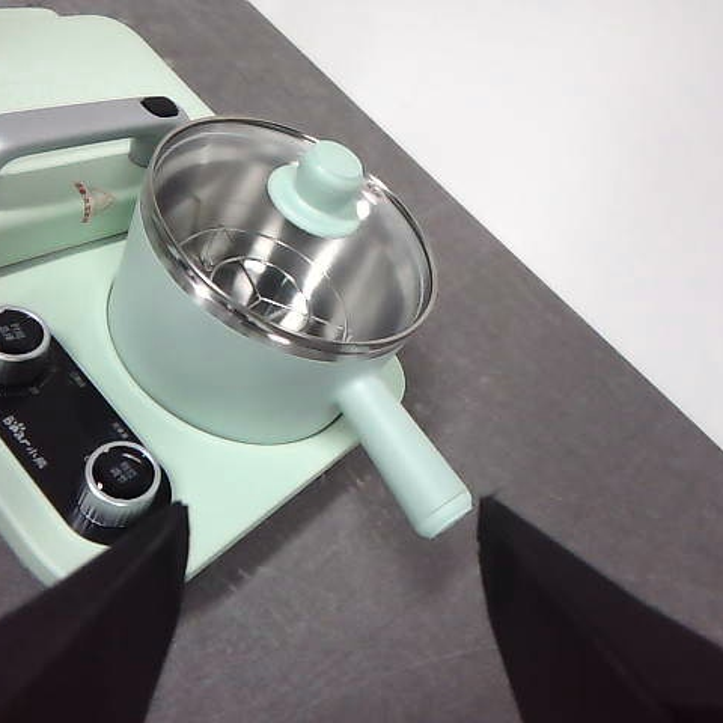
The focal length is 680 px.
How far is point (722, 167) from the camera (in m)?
0.598
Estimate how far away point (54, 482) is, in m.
0.301
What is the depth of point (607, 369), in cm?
67.3
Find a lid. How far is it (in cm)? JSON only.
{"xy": [268, 225], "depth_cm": 38.8}
